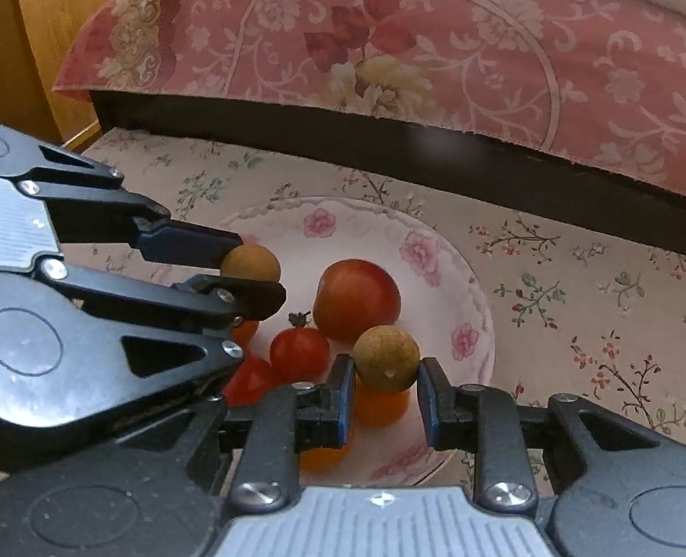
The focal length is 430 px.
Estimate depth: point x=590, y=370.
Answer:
approx. 20.0 cm
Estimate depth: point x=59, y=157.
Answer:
approx. 13.9 cm
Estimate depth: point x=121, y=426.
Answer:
approx. 8.0 cm
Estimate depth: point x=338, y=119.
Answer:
approx. 29.5 cm
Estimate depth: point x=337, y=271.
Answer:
approx. 20.5 cm
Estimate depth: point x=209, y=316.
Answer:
approx. 12.8 cm
